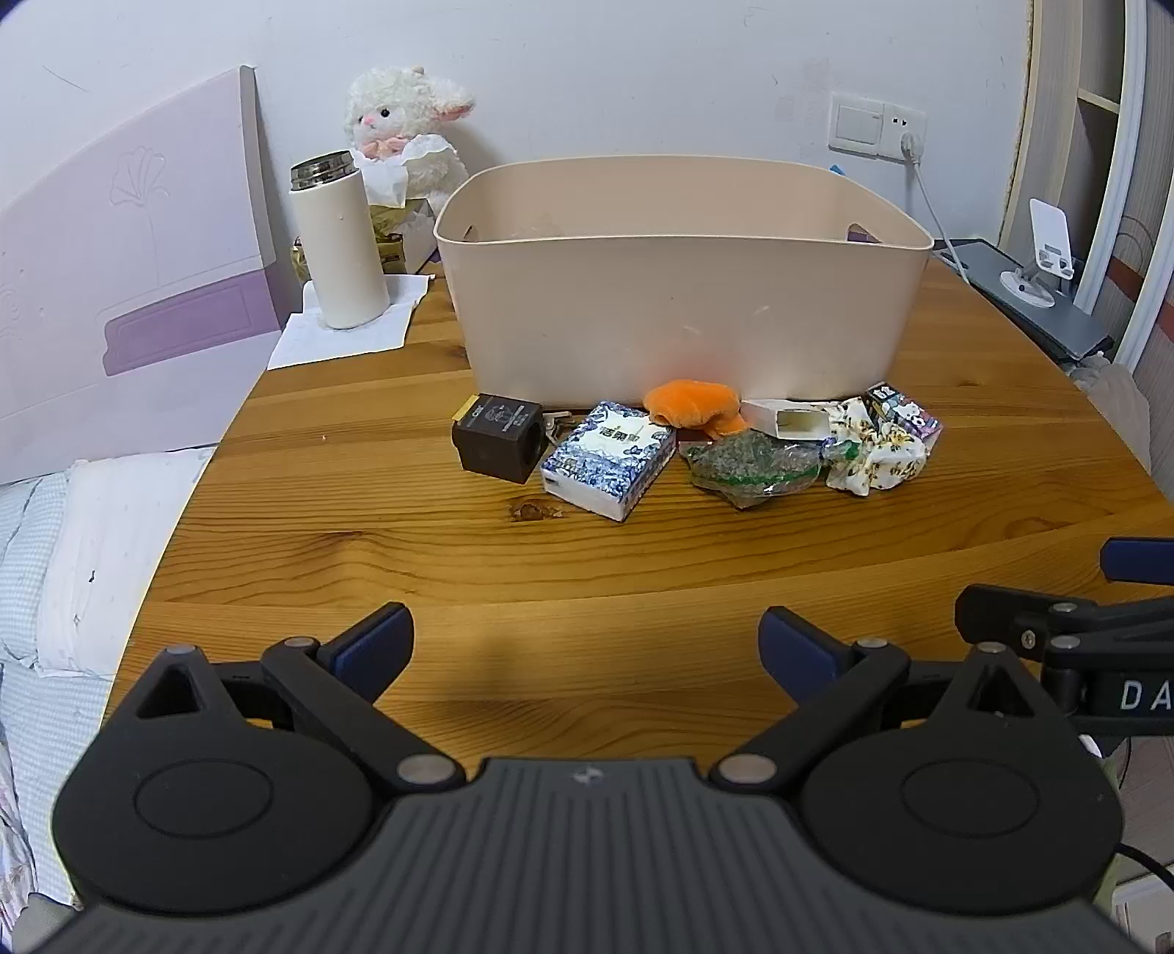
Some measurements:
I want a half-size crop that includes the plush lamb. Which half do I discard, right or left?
Right
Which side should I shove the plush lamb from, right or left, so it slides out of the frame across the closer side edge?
Right
